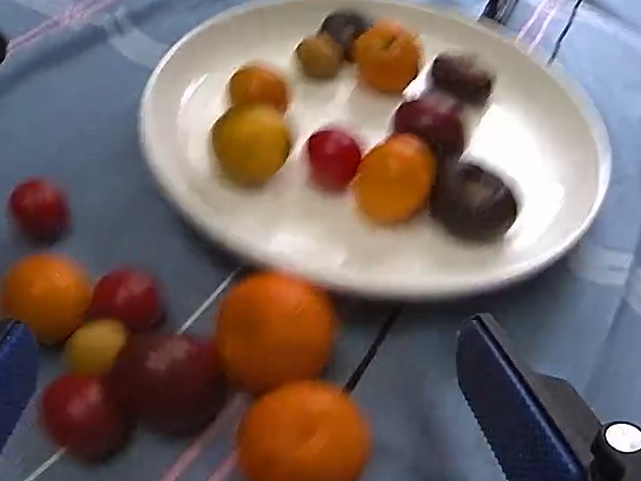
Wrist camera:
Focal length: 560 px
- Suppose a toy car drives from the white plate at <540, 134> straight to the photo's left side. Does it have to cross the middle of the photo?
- Yes.
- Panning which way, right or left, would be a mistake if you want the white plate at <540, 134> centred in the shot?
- Left.
